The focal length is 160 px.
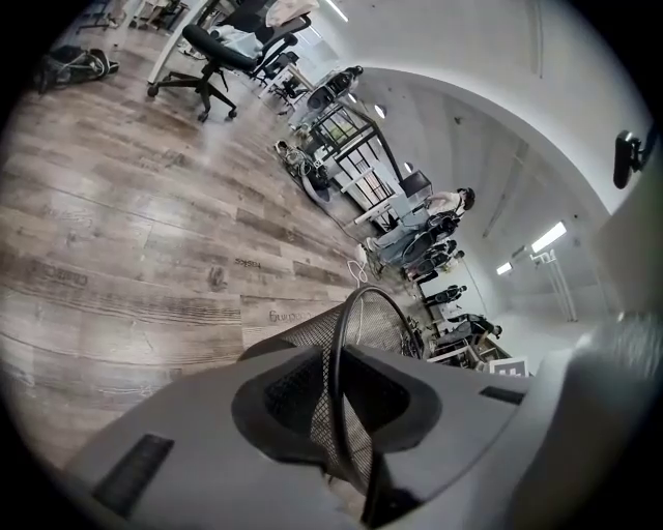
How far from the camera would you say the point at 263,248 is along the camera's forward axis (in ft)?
2.100

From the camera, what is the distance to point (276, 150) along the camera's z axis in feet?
3.926

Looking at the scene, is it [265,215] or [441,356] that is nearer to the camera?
[265,215]

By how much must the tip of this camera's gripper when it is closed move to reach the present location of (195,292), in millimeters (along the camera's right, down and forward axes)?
(-398, 23, 247)

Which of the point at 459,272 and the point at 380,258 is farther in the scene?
the point at 459,272

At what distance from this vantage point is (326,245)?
1119 millimetres

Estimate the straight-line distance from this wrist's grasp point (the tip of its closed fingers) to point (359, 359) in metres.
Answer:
0.026

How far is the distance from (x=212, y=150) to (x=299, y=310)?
3.111 ft

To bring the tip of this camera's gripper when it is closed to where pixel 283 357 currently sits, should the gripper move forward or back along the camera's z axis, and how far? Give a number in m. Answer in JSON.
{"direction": "back", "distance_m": 0.026}

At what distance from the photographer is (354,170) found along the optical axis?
2.336 m

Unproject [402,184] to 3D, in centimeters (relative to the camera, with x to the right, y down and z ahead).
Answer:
(113.0, -131.2, 224.2)

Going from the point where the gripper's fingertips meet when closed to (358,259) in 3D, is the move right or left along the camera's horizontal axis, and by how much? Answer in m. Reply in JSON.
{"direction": "right", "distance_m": 0.255}

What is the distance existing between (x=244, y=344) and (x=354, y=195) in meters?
2.828

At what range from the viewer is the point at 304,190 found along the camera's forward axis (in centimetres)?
125.6

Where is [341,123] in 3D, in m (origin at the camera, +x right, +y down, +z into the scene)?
(0.146, -2.378, 2.076)

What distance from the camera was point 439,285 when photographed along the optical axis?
5.050 metres

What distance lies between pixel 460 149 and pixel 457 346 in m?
5.395

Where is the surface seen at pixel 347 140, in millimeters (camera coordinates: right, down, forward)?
(213, -1790, 1869)

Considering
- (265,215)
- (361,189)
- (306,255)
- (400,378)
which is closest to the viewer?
(400,378)

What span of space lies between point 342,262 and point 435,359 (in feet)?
7.394

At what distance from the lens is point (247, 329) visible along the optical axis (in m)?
0.433

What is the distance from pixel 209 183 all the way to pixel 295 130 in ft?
8.390

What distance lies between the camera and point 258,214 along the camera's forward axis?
0.700 meters

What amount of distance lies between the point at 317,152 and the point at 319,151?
4.7 centimetres

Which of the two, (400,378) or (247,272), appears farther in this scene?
(247,272)

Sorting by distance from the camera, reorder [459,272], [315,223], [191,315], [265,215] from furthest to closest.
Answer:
[459,272], [315,223], [265,215], [191,315]

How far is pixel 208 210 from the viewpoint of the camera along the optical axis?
0.487 metres
